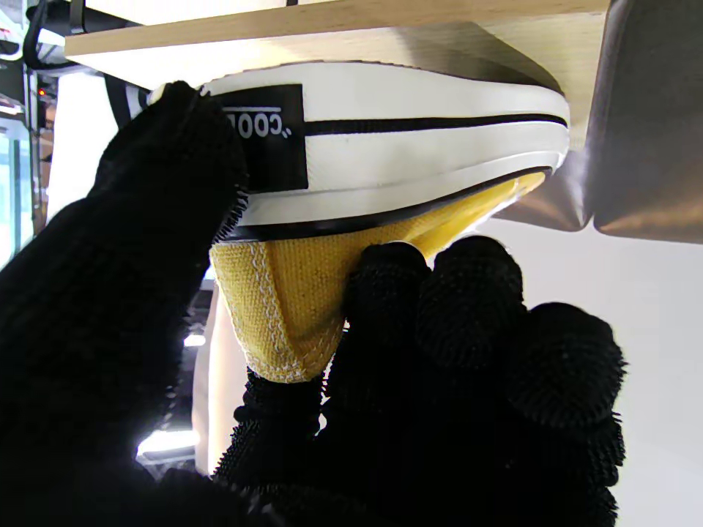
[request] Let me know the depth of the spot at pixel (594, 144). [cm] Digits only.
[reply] 32.5
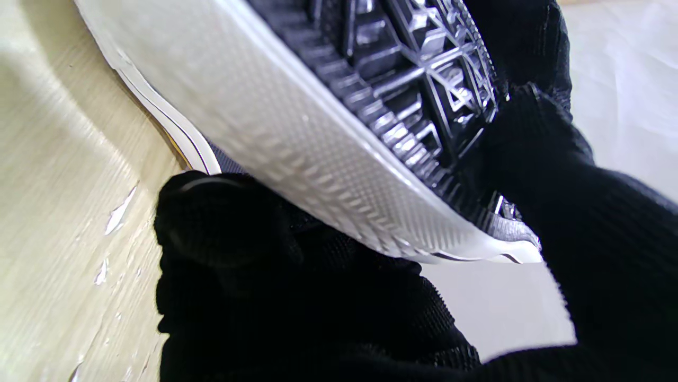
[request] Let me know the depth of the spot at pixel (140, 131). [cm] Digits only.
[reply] 20.0
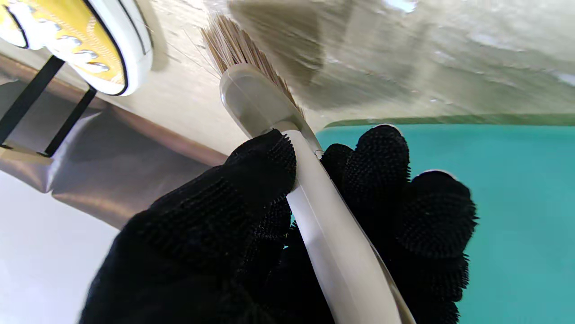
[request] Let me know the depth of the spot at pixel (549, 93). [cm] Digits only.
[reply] 11.0
